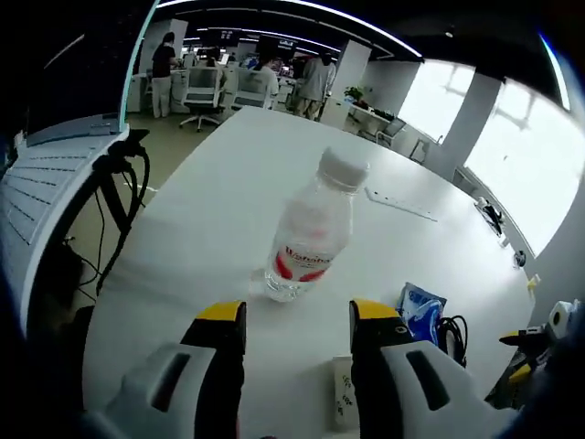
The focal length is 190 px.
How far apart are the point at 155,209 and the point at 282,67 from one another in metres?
3.247

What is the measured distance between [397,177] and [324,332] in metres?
0.637

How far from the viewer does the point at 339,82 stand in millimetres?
4280

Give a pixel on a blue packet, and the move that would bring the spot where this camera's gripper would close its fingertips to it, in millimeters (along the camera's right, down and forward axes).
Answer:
(420, 306), offset (172, 72, 81)

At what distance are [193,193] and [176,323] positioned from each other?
21.6cm

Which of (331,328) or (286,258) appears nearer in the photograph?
(286,258)

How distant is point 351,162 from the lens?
4.22 inches

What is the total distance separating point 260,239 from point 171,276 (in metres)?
0.137

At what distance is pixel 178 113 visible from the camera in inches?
96.62

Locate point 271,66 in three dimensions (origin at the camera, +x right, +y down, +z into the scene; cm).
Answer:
(-36.1, -201.6, 195.7)

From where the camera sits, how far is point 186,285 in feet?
0.615

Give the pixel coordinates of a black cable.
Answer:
(451, 328)

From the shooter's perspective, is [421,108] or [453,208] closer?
[453,208]

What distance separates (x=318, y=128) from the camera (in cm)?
79.1

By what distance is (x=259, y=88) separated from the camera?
200.4 centimetres

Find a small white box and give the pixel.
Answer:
(343, 391)

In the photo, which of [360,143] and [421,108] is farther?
[421,108]

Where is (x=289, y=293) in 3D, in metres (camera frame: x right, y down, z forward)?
(-0.009, 0.079, 0.192)

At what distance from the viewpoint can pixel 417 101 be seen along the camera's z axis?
9.895 ft

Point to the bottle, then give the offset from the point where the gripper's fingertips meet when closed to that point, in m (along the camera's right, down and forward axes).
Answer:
(311, 233), offset (0.012, -0.040, 0.008)

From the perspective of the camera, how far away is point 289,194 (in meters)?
0.370
